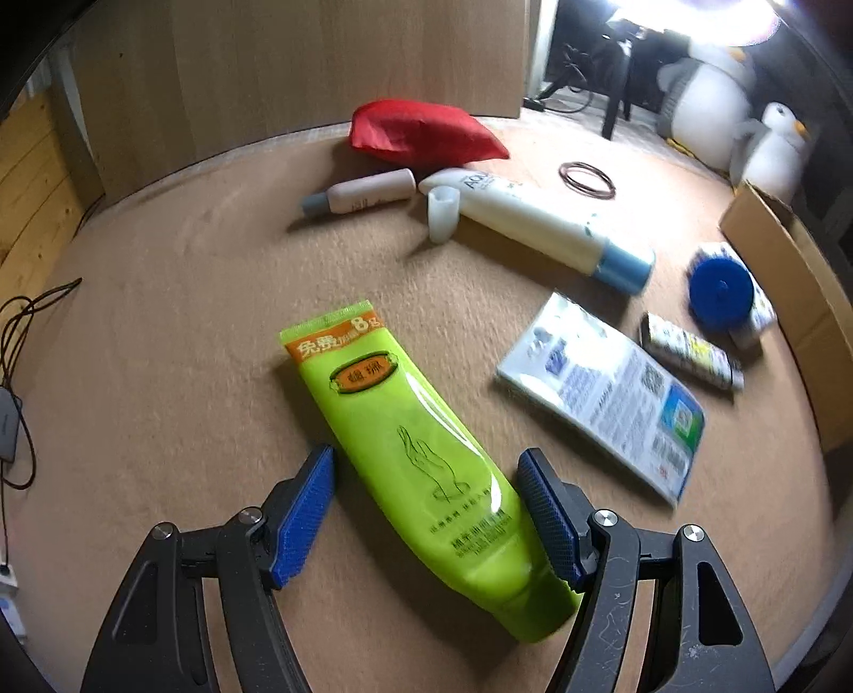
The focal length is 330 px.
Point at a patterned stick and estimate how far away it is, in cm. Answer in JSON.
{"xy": [688, 352], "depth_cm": 13.4}
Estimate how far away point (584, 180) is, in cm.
22.3
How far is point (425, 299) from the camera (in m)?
0.157
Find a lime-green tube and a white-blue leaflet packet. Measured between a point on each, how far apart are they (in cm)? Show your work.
Lime-green tube: pixel (411, 453), depth: about 10.7 cm
White-blue leaflet packet: pixel (608, 389), depth: about 12.7 cm
Gap in the image plane: about 8.6 cm
Depth gap = 12.7 - 10.7 = 2.0 cm
Total distance = sqrt(gap in the image plane^2 + depth gap^2) = sqrt(8.6^2 + 2.0^2) = 8.8 cm
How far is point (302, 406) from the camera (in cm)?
13.1
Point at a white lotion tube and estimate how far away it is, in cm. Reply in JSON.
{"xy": [539, 230], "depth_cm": 15.6}
